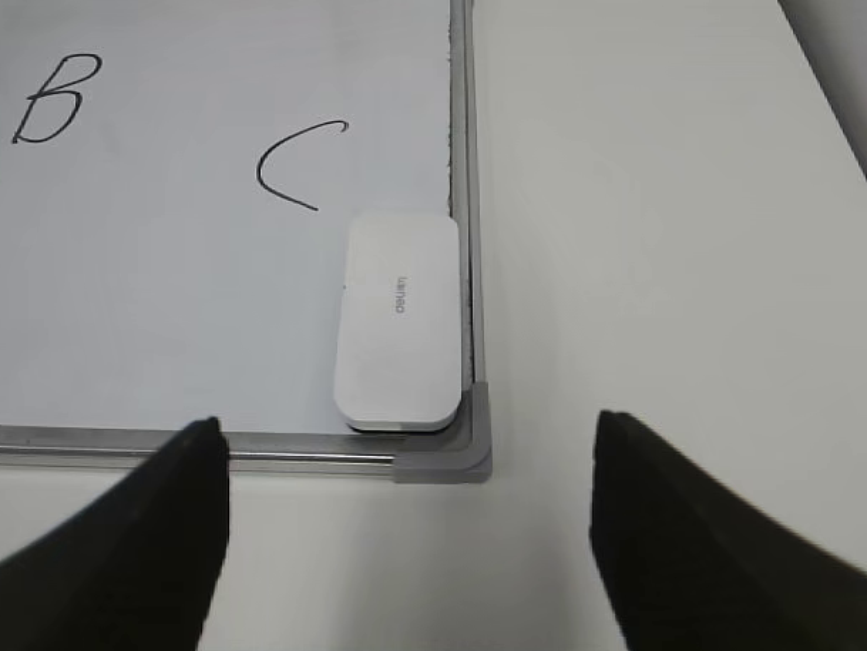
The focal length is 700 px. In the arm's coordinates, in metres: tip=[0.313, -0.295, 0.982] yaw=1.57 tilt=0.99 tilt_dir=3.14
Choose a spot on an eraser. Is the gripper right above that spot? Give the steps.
Eraser: at (399, 319)
Where the gripper would land: (394, 637)
Error right in the picture ~ 0.002 m
Error up in the picture ~ 0.144 m
Picture right, in the arm's axes = (cos(yaw), sin(yaw)) = (cos(1.57), sin(1.57)) = (0.001, 1.000)
Picture up, in the arm's axes = (-sin(yaw), cos(yaw)) = (-1.000, 0.001)
Move = error right * picture right + error up * picture up = 0.002 * (0.001, 1.000) + 0.144 * (-1.000, 0.001) = (-0.144, 0.002) m
Goal = tip + move = (0.313, -0.295) + (-0.144, 0.002) = (0.169, -0.293) m
Distance to move = sqrt((-0.144)**2 + 0.002**2) = 0.144 m
Lined up (within 0.02 m)? 0.144 >= 0.02, so no
